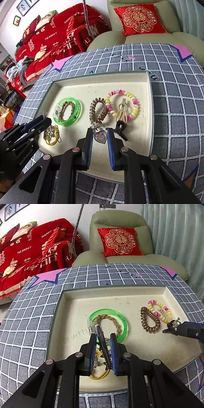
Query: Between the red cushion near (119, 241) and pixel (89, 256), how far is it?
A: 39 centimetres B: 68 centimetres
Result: A
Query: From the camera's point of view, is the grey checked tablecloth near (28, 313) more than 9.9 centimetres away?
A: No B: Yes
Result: B
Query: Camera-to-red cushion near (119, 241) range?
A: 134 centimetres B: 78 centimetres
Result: B
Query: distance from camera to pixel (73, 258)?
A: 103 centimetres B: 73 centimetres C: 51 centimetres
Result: B
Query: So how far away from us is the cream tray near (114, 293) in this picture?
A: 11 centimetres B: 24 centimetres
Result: B
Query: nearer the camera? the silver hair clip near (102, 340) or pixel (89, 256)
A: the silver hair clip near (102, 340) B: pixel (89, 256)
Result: A
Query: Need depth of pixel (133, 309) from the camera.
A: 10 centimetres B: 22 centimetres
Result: B
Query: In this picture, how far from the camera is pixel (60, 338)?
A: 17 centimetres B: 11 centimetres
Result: A
